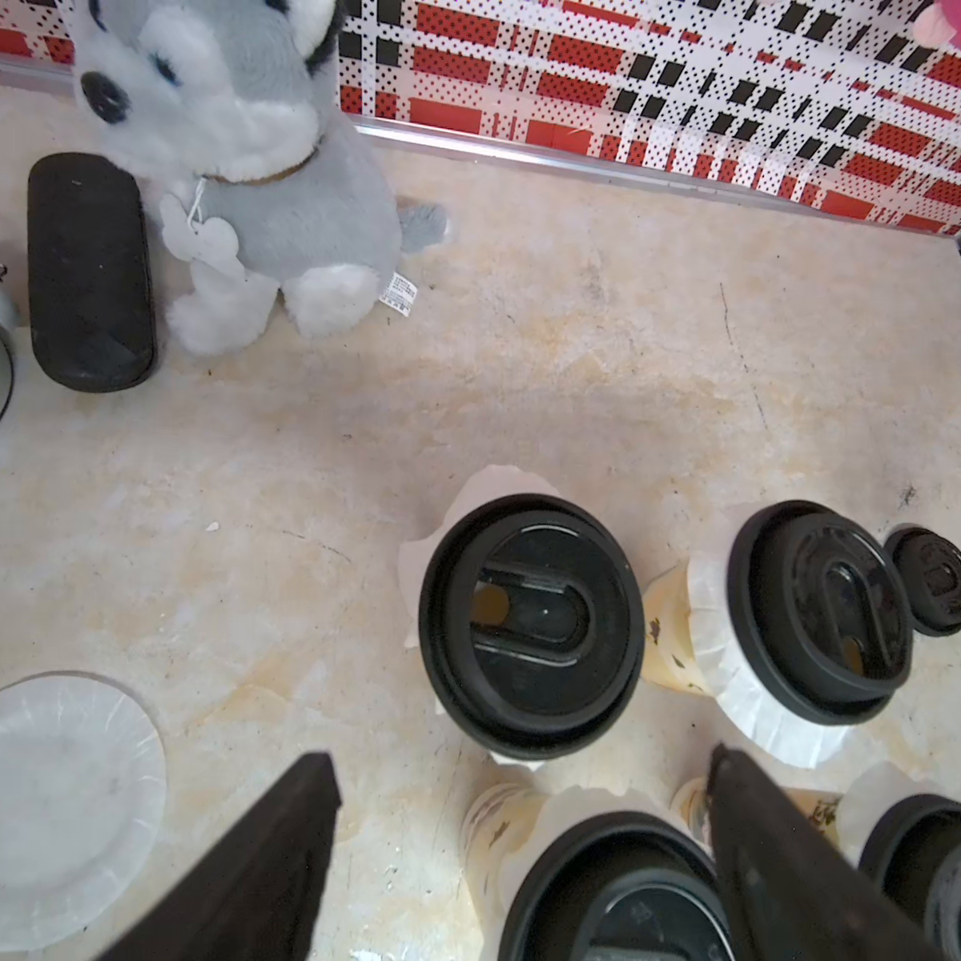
Q1. Please report the left/right offset of the black case at pixel <87, 242> from the gripper.
A1. 272 mm to the left.

Q2. How far does the arm still need to advance before the fingertips are even with the black case at pixel <87, 242>?
A2. 302 mm.

Q3. I wonder which is closer to the gripper fingertips, the grey plush dog at pixel <204, 88> or the black lid at pixel <530, 658>.
A3. The black lid.

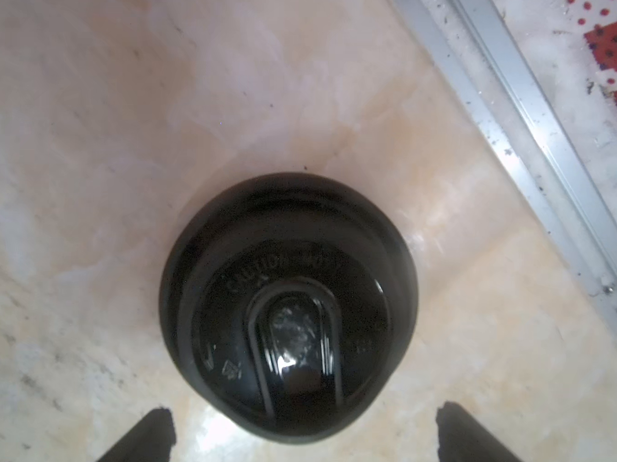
Q4. Please report the left/right offset of the black lid at pixel <291, 284> from the gripper.
A4. 4 mm to the left.

Q5. How far does the arm still need to advance before the fingertips are even with the black lid at pixel <291, 284>?
A5. 18 mm.

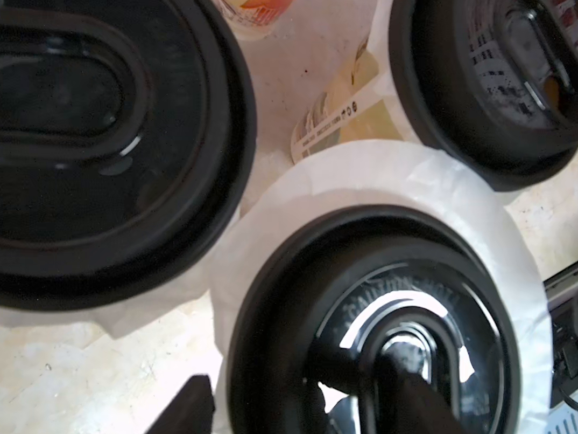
Q6. Please report the left/right offset of the black lid at pixel <54, 201> from the gripper.
A6. 50 mm to the left.

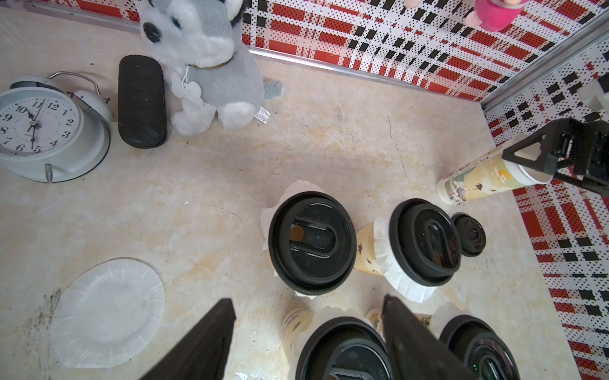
Q7. Please report the left/right offset of the grey plush dog at pixel <191, 30> from the gripper.
A7. 130 mm to the left.

